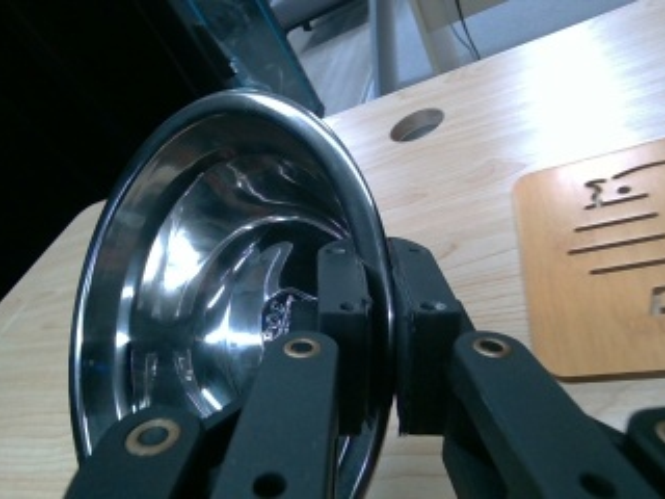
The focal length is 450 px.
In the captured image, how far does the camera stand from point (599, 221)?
0.228 metres

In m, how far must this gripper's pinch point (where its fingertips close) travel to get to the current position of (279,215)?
0.077

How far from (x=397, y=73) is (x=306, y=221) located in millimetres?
1674

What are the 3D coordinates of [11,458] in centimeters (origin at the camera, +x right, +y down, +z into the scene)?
(-23.8, 15.5, 33.1)

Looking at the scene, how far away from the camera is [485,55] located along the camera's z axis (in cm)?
152.3

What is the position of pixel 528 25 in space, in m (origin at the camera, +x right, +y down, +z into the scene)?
(0.679, -0.773, 1.551)

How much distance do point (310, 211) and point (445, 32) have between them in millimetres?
1504

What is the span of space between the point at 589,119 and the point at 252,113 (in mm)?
249

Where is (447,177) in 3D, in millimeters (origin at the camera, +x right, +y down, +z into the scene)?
(82, -51, 320)

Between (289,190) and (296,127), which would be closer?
(296,127)

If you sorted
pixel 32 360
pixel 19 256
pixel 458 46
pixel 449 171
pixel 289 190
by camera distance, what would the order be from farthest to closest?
pixel 458 46
pixel 19 256
pixel 32 360
pixel 449 171
pixel 289 190

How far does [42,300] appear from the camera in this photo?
1.684ft

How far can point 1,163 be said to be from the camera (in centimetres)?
114.8

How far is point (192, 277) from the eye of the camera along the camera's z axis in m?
0.193

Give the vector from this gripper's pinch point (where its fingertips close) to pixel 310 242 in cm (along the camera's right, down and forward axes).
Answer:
(-1.7, -1.1, 6.0)

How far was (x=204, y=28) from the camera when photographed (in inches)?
55.99

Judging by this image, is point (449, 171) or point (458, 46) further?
point (458, 46)

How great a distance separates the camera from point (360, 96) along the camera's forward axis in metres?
2.135

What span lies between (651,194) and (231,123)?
0.207 m

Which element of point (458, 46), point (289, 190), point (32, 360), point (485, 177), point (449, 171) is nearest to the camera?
point (289, 190)

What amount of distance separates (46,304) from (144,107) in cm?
105.1

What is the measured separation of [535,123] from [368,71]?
215.5cm

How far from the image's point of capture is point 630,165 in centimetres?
24.5

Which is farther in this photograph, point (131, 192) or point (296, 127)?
point (131, 192)

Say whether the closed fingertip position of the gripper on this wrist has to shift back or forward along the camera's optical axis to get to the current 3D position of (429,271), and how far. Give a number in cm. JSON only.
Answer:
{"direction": "back", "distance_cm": 1.9}

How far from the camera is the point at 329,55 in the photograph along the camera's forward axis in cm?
281.8

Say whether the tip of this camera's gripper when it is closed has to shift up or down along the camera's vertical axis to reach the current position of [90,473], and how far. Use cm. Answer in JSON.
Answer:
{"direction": "down", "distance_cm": 1.8}
